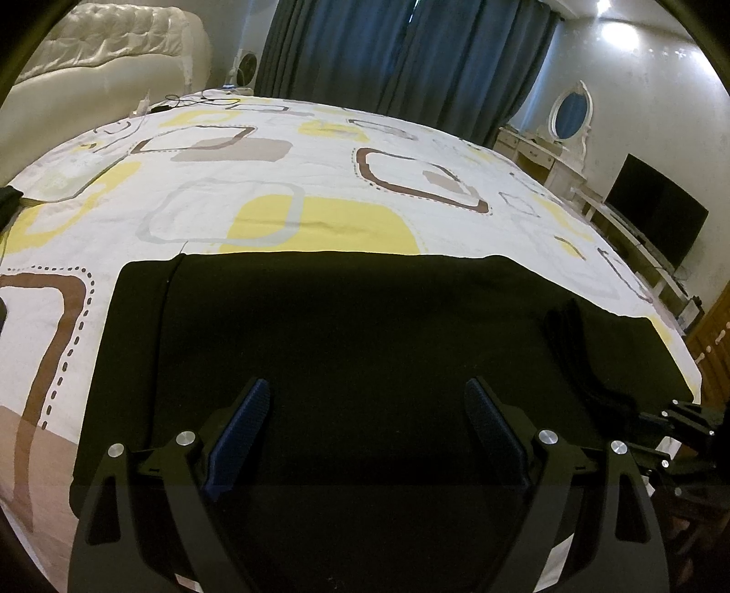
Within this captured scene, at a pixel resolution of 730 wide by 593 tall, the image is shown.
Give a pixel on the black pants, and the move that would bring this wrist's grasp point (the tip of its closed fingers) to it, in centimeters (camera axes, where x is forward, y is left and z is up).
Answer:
(365, 347), offset (1.4, 0.0, 1.2)

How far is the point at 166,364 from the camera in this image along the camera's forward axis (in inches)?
3.98

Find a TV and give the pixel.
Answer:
(653, 212)

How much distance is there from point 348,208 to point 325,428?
0.813 ft

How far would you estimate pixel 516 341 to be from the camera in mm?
184

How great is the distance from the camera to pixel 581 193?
66.33 inches

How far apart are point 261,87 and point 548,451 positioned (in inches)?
125.73

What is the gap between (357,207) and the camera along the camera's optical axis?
12.08 inches

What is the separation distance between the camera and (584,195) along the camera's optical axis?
5.414ft

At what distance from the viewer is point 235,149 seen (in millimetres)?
388

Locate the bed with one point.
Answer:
[283,183]

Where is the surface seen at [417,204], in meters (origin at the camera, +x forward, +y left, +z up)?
(0.364, -0.069, 0.138)

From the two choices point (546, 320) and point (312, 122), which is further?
point (312, 122)

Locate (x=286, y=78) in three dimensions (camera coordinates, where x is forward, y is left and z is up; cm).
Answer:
(206.0, 82.0, 229.5)

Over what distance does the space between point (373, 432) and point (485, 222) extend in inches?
15.15

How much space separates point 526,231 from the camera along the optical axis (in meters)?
0.444

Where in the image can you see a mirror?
[570,112]

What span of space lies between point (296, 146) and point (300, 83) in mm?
2631

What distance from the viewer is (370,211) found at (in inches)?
12.09

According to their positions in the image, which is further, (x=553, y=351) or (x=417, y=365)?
(x=553, y=351)

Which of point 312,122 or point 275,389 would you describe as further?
point 312,122
